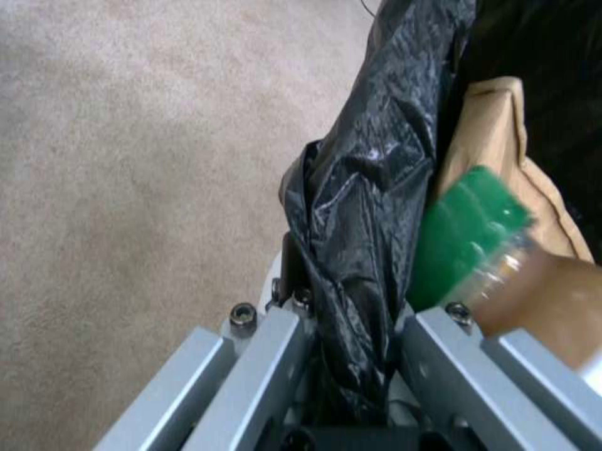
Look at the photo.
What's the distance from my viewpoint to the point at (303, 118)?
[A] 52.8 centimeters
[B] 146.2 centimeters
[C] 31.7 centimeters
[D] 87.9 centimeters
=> D
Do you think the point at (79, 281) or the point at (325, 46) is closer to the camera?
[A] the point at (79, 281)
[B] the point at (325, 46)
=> A
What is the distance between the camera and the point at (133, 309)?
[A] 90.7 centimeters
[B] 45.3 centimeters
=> B
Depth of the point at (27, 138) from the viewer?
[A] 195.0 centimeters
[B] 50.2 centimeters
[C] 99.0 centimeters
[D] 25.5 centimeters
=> B
